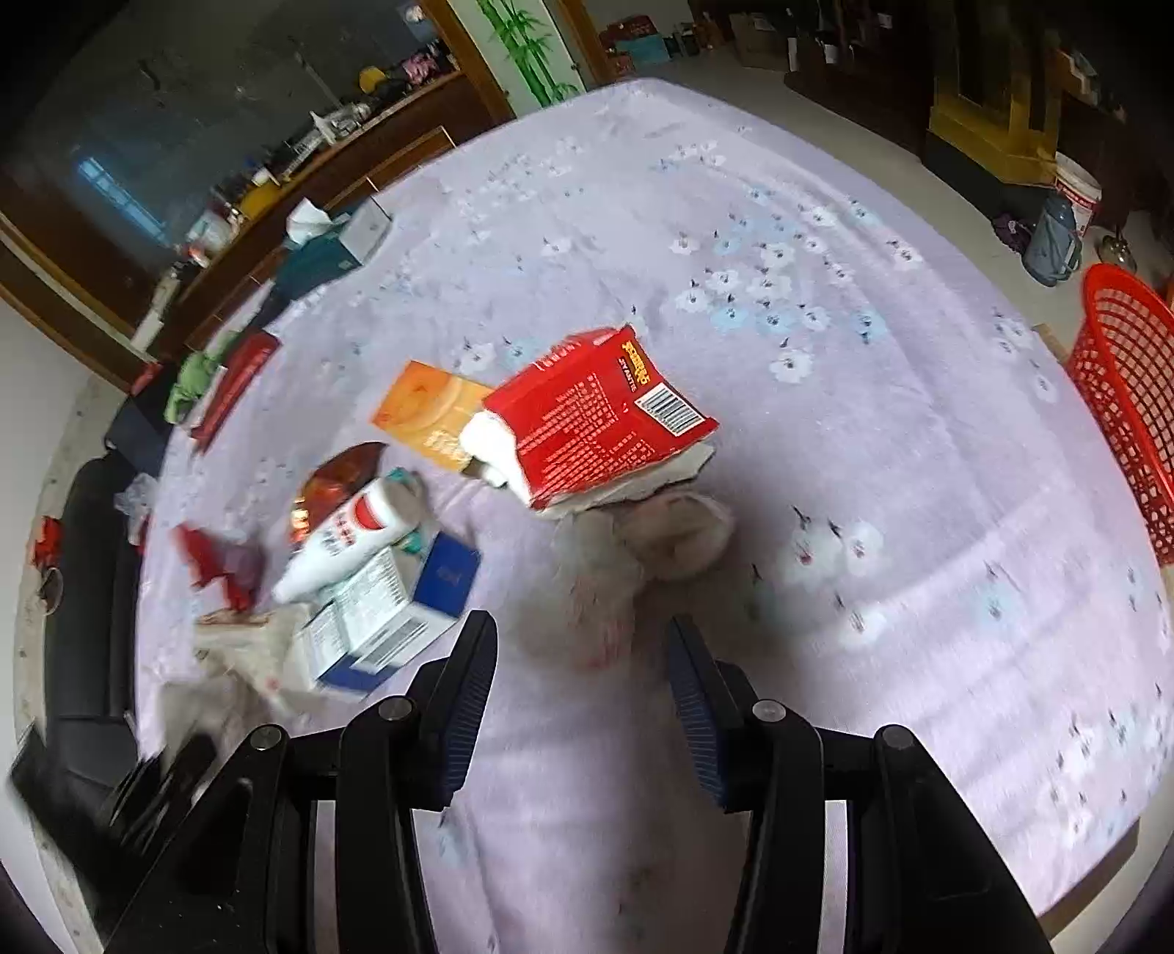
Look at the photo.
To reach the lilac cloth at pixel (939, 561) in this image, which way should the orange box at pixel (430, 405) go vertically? Down
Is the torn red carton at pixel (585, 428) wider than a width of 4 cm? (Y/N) Y
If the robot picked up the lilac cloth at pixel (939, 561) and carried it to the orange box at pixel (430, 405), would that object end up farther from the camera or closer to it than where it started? Farther
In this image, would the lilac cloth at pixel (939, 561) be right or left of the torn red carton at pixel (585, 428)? Right
